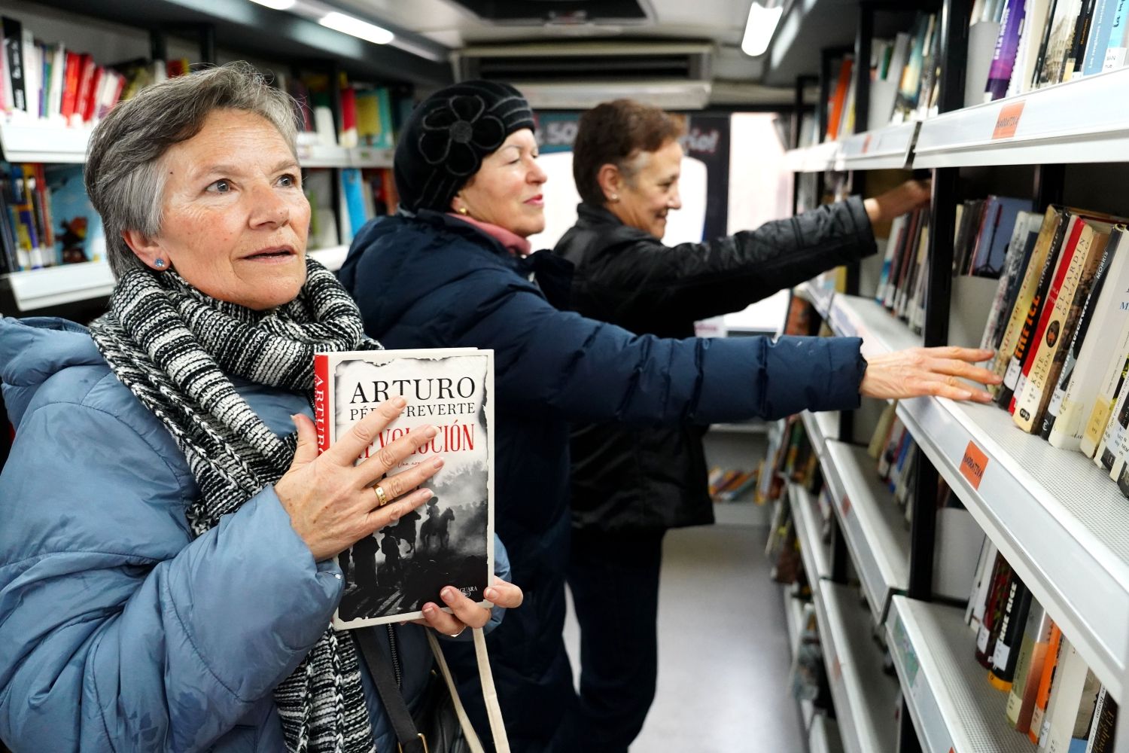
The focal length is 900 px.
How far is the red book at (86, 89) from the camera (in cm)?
286.1
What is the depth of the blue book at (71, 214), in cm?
285.2
